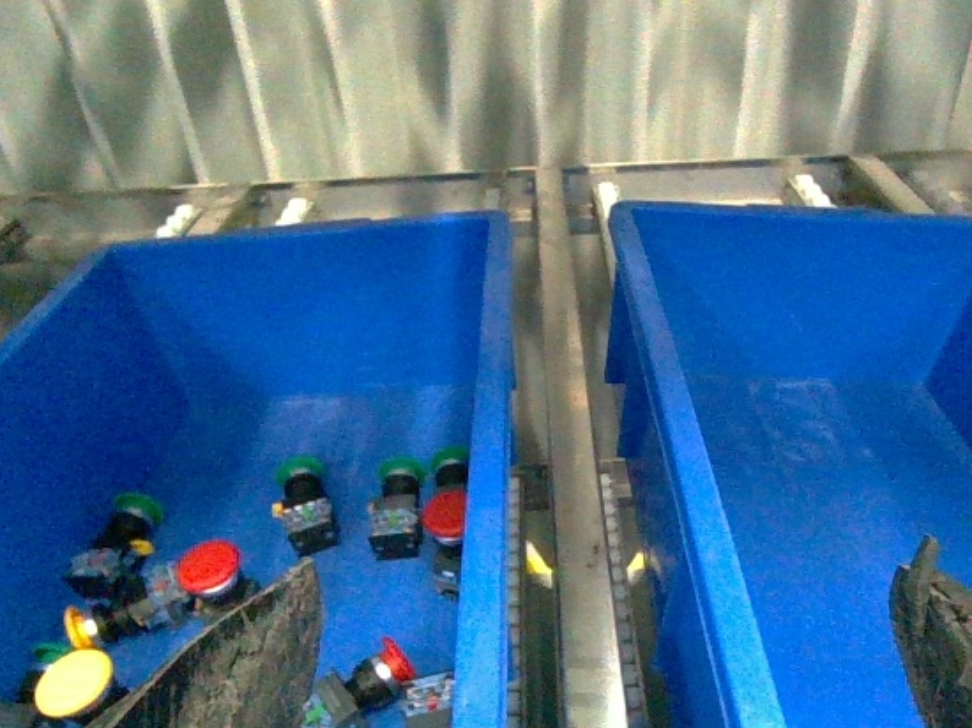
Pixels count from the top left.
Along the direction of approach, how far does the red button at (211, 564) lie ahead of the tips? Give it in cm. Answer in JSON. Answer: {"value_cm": 29.1}
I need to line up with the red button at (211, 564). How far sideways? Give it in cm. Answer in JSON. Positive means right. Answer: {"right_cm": -23.5}
